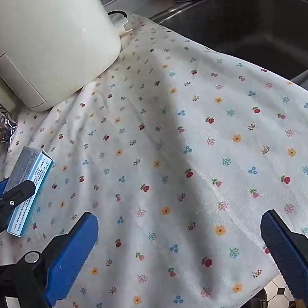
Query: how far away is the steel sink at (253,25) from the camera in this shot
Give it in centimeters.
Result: 42.6 cm
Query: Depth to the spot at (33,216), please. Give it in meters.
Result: 0.234 m
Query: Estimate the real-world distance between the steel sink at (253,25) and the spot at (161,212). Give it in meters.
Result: 0.497 m
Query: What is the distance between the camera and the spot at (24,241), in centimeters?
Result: 22.0 cm
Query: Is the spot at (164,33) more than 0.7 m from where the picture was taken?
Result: no
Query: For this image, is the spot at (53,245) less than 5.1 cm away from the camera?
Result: no
